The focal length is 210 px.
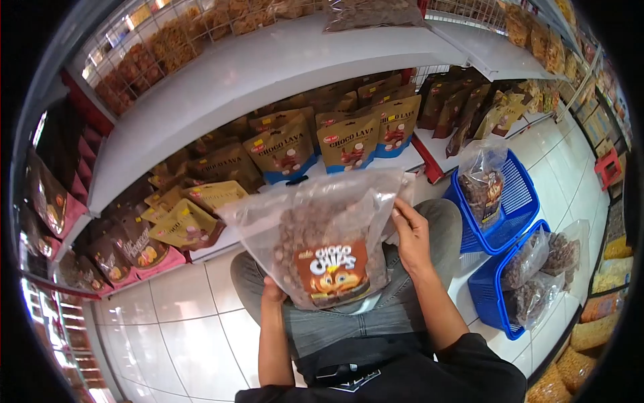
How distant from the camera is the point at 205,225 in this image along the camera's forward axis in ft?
1.757

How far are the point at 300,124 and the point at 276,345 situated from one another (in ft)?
1.751

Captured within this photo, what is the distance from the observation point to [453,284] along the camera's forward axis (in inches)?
24.42

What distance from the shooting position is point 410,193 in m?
0.368

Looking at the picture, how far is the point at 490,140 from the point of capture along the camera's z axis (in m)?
0.507

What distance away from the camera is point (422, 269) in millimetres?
342

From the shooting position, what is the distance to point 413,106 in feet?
1.681

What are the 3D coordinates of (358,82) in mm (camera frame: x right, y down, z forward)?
(110, -388, 593)

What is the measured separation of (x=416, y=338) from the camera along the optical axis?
0.388 m

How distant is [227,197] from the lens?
0.482 meters

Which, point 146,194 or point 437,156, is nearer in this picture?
point 146,194

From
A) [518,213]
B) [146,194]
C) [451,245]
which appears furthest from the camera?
[518,213]

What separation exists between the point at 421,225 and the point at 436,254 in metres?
0.128

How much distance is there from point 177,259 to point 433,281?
0.786 meters

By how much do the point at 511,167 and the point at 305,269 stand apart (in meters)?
0.869

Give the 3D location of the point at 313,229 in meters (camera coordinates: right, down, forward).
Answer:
(-0.021, 0.051, 0.361)

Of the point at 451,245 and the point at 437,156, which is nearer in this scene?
the point at 451,245

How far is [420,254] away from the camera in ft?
1.112

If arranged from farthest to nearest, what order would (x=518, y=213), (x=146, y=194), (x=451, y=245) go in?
(x=518, y=213) → (x=146, y=194) → (x=451, y=245)

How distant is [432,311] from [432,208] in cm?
24.2

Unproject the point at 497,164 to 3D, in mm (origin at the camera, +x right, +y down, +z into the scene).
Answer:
(624, -130, 545)

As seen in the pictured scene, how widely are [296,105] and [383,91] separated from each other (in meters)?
0.255
